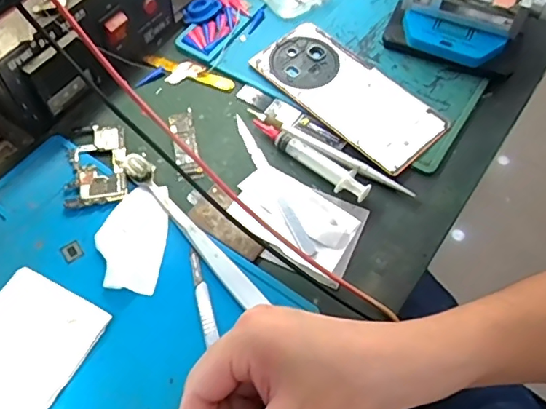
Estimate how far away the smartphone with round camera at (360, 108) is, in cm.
42.8
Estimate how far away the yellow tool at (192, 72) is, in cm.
44.5
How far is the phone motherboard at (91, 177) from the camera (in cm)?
39.3
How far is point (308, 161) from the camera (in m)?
0.39
